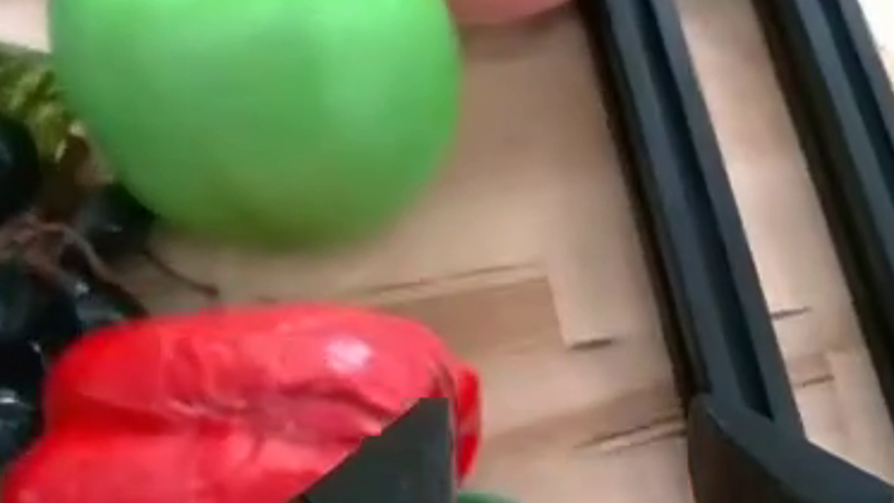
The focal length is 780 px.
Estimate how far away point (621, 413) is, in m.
0.191
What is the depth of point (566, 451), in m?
0.186
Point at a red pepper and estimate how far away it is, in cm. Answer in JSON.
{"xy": [212, 403], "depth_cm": 13.6}
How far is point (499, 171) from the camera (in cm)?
20.8
